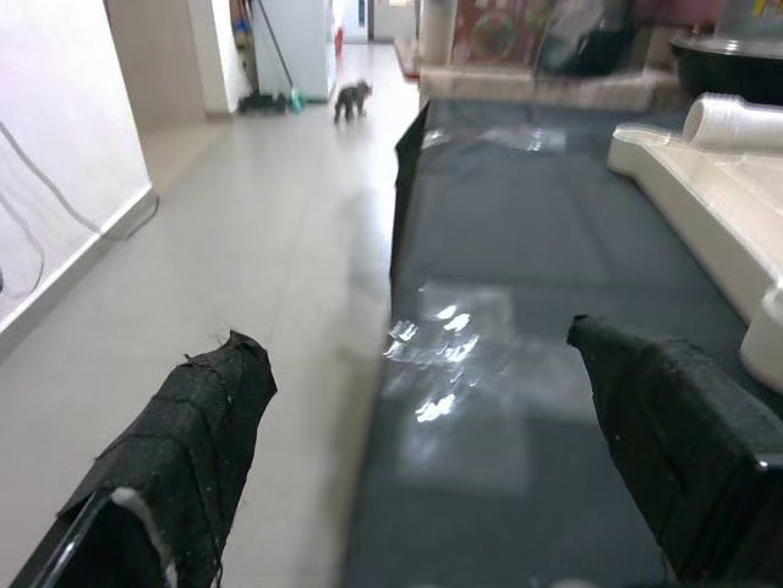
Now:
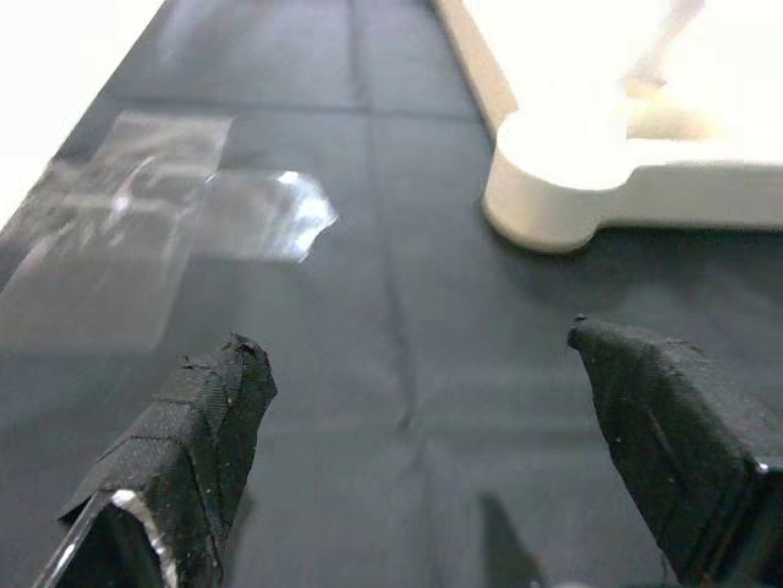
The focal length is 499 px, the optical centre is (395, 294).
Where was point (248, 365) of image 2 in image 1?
on the gripper
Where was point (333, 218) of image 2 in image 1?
hidden
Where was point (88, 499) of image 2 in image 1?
on the gripper
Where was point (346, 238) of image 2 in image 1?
hidden
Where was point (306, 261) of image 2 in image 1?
hidden
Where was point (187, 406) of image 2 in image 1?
on the gripper
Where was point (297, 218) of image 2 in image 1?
hidden
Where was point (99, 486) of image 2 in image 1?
on the gripper
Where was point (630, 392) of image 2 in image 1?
on the gripper
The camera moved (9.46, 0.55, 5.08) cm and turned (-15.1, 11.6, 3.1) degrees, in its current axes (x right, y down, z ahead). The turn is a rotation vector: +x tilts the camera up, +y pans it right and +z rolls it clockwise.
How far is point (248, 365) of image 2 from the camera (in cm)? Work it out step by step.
In image 1: it moves with the camera, so can't triangulate
Estimated depth: about 8.8 cm
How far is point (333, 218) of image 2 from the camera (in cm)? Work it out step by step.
In image 1: hidden, so can't triangulate
Estimated depth: about 23.2 cm
